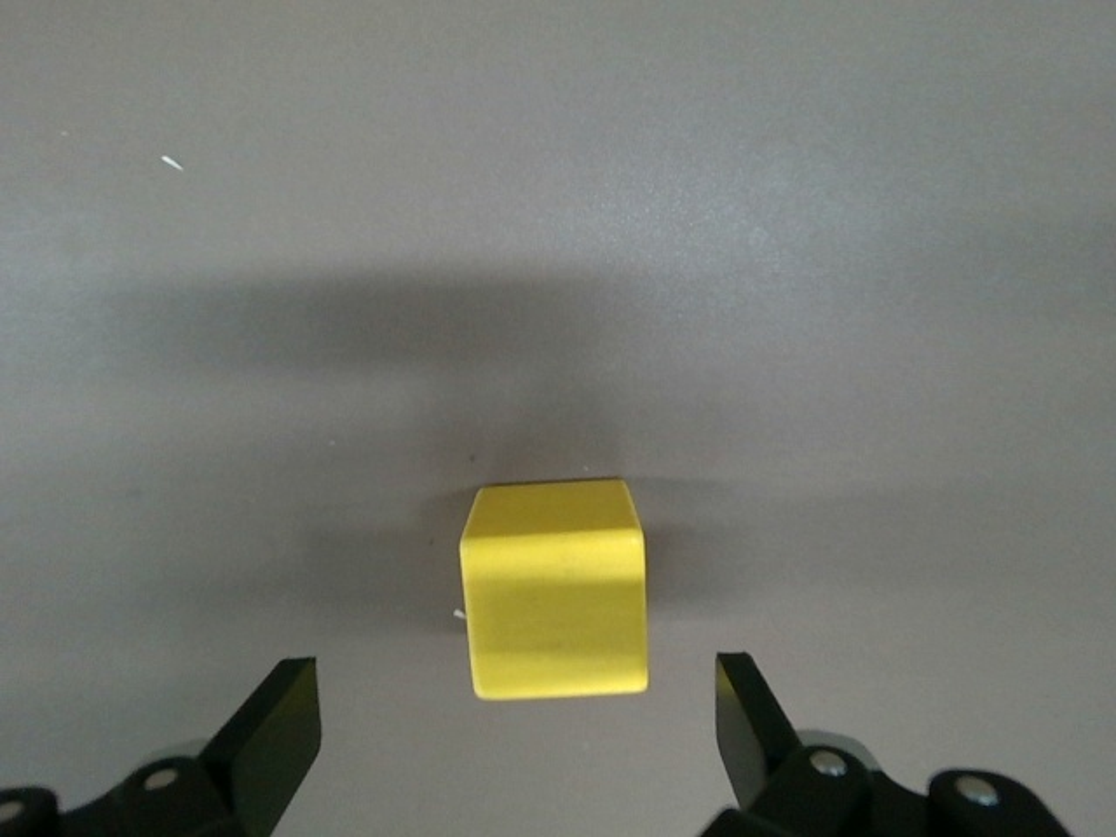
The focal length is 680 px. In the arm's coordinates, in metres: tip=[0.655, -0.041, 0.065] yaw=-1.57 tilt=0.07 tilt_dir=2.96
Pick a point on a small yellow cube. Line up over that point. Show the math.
Small yellow cube: at (555, 588)
Spot straight below the gripper: (523, 623)
Error right in the image ~ 0.009 m
Error up in the image ~ 0.010 m
Image right, in the arm's axes = (cos(yaw), sin(yaw)) = (cos(-1.57), sin(-1.57)) = (0.001, -1.000)
Image up, in the arm's axes = (-sin(yaw), cos(yaw)) = (1.000, 0.001)
Move = error right * image right + error up * image up = 0.009 * (0.001, -1.000) + 0.010 * (1.000, 0.001) = (0.010, -0.009) m
New position = tip + move = (0.655, -0.041) + (0.010, -0.009) = (0.665, -0.050) m
Length of the move = sqrt(0.010**2 + (-0.009)**2) = 0.013 m
Already lined up (within 0.02 m)? 0.013 < 0.02, so yes
